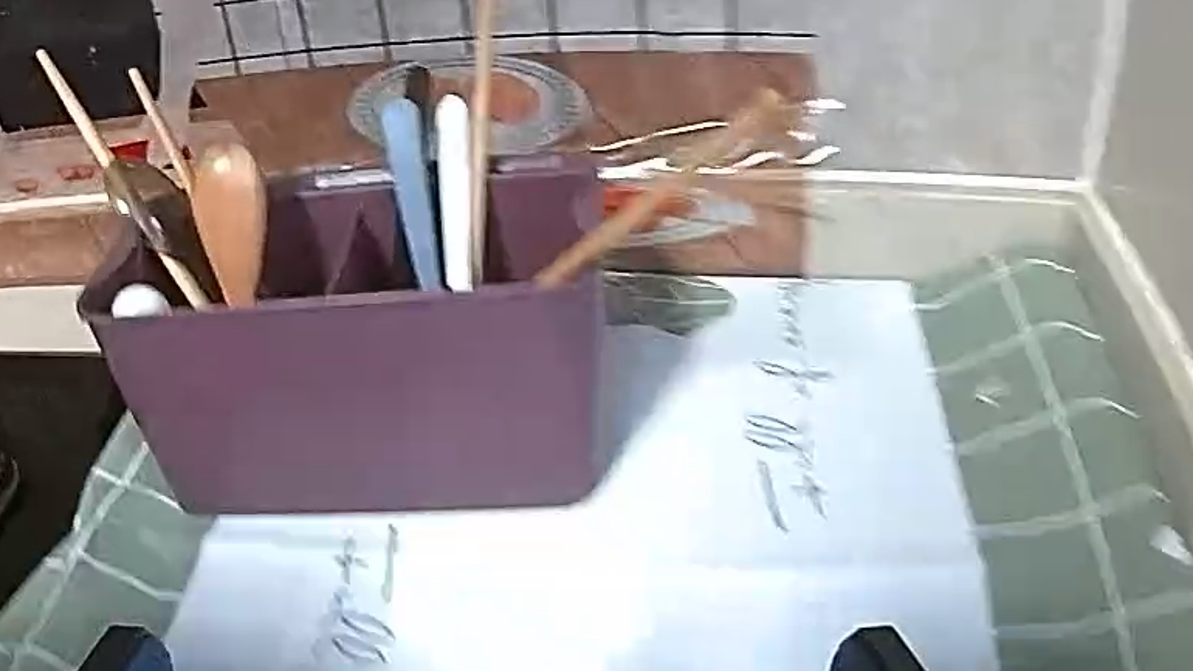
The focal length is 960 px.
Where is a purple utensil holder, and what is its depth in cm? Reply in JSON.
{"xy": [354, 391], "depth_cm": 33.2}
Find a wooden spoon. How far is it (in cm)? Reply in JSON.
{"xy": [225, 188], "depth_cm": 33.9}
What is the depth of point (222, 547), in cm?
36.8
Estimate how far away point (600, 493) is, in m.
0.371
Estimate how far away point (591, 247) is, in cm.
30.8
